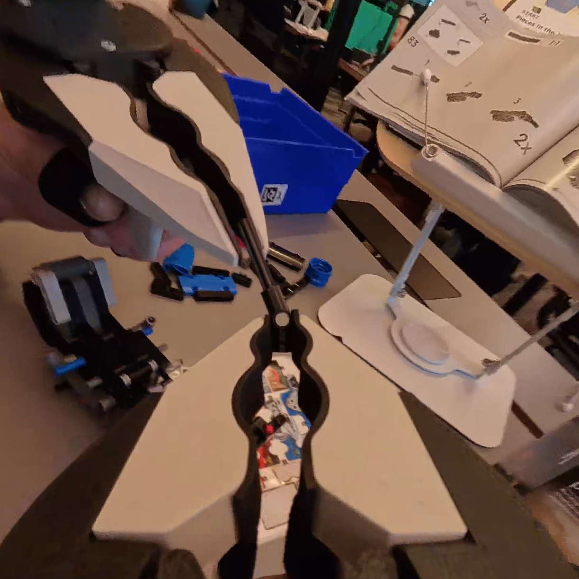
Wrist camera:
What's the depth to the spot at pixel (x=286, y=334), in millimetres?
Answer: 134 millimetres
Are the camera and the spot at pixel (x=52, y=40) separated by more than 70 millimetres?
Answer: Yes
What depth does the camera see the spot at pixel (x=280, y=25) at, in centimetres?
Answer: 241.7 centimetres
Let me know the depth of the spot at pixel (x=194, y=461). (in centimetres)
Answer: 7.0 centimetres
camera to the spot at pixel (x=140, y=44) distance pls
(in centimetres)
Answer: 18.9 centimetres
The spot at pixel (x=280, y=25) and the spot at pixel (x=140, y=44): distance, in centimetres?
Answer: 258.9 centimetres
